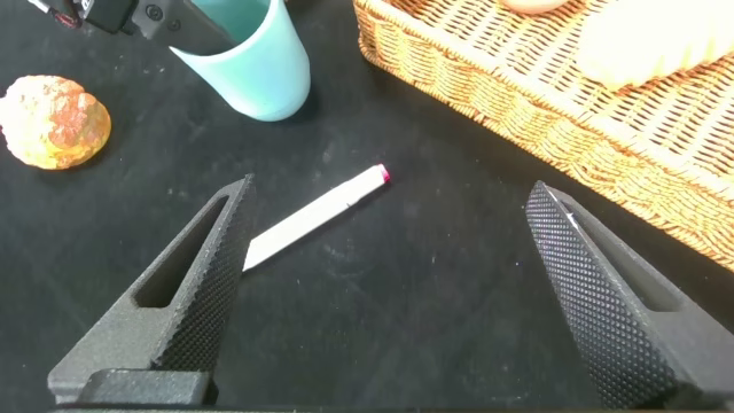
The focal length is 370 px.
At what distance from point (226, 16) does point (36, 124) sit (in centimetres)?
18.6

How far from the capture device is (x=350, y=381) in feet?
0.82

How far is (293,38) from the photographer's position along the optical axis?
0.26 m

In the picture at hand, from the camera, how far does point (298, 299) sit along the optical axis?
0.27 metres

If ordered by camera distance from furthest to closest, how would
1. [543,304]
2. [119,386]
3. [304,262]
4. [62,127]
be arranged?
[62,127] → [304,262] → [543,304] → [119,386]

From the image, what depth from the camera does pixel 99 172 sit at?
0.33 metres

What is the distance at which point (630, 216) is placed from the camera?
251mm

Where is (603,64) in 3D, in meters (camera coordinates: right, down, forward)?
(0.164, -0.100, 0.254)

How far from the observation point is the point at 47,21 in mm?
404

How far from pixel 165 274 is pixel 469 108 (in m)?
0.25

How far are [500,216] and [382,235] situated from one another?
0.282 feet

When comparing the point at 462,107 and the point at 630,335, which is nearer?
the point at 630,335

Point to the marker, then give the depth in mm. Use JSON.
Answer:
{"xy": [315, 215], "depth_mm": 278}

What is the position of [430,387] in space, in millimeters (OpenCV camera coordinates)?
(43, 116, 243)

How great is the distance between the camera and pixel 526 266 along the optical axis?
254 millimetres

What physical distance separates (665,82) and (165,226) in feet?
1.31

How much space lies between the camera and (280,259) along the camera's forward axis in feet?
0.93

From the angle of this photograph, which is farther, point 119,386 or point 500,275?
point 500,275
